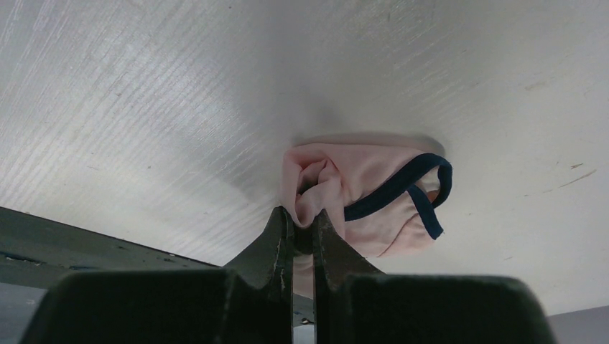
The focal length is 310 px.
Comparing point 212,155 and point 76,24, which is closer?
point 76,24

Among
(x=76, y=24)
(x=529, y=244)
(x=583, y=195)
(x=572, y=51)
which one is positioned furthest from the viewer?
(x=529, y=244)

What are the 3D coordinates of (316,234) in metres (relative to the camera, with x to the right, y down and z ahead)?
(0.002, 0.020, 0.101)

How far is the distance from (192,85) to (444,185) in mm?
130

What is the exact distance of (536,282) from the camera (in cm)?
38.1

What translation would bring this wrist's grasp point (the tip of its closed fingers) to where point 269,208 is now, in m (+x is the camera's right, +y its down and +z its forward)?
(-0.023, 0.001, 0.033)

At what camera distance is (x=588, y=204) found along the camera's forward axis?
8.53 inches

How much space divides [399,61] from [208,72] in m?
0.07

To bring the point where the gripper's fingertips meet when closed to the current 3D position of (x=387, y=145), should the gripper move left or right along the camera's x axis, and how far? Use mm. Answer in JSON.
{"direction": "right", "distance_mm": 38}

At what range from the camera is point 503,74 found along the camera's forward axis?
0.387ft

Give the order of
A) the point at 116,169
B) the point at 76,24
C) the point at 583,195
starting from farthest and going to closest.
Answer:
1. the point at 583,195
2. the point at 116,169
3. the point at 76,24

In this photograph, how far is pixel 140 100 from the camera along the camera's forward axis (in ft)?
0.37

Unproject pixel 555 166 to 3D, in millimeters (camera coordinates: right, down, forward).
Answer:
(141, -5, 173)

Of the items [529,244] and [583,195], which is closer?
[583,195]

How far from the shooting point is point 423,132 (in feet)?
0.46

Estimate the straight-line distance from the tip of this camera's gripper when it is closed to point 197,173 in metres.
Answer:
0.06

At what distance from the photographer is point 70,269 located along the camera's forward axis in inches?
8.96

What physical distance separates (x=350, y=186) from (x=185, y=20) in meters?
0.10

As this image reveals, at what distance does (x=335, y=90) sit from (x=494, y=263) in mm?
288

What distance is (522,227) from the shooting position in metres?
0.24

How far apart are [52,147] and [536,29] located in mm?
194

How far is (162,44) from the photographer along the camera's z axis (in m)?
0.10

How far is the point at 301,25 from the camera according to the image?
3.79 inches

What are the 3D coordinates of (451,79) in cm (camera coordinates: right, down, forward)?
(5.5, -3.8, 11.8)

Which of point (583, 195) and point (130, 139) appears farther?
point (583, 195)

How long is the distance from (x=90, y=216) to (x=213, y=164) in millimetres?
90

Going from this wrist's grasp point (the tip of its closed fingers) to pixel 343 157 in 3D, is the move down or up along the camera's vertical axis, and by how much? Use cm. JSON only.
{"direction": "up", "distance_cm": 2.7}
